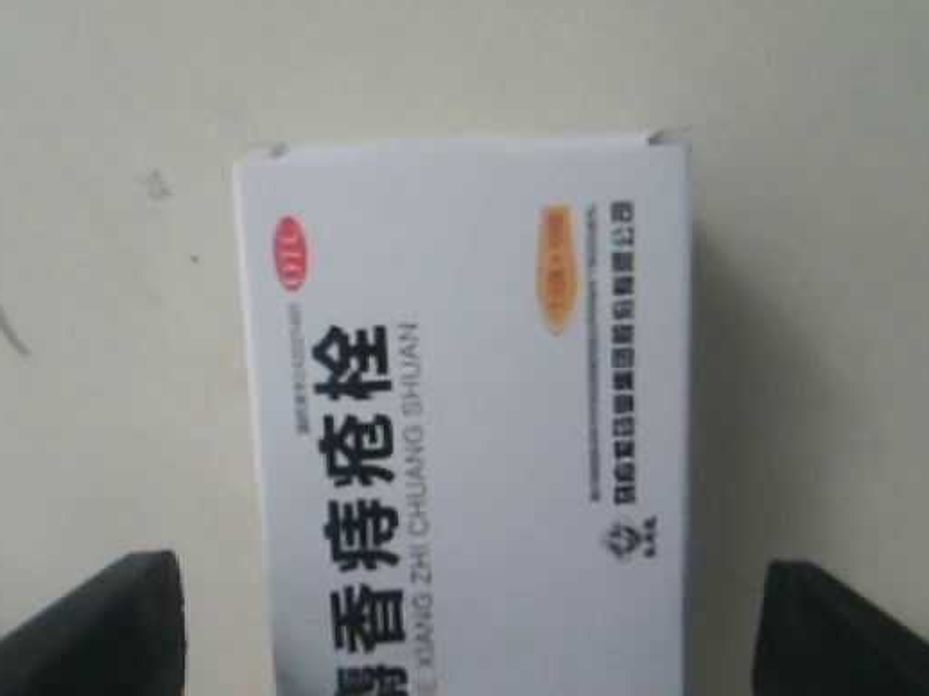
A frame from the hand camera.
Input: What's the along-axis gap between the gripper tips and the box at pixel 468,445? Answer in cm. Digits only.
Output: 0.5
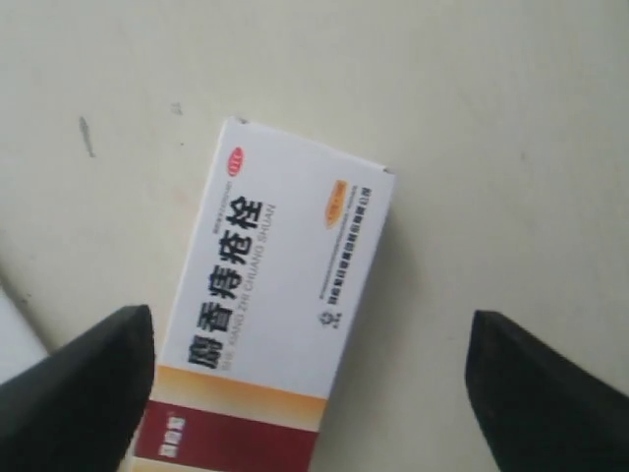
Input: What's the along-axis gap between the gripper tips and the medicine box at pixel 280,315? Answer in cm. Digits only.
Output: 3.4
